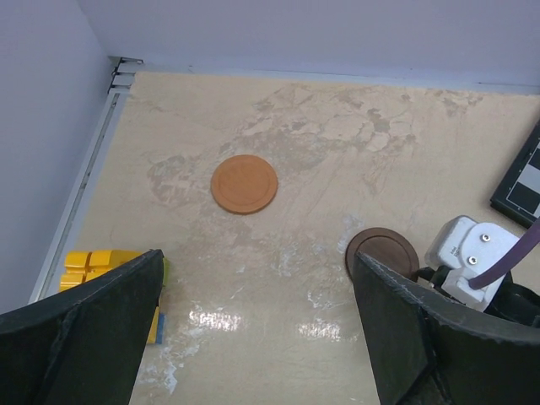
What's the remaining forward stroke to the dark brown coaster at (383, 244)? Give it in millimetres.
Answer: 156 millimetres
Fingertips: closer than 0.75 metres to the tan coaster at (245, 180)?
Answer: yes
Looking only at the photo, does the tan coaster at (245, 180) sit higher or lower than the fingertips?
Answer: higher
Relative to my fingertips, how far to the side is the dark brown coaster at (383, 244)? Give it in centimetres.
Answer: right by 14.5 centimetres
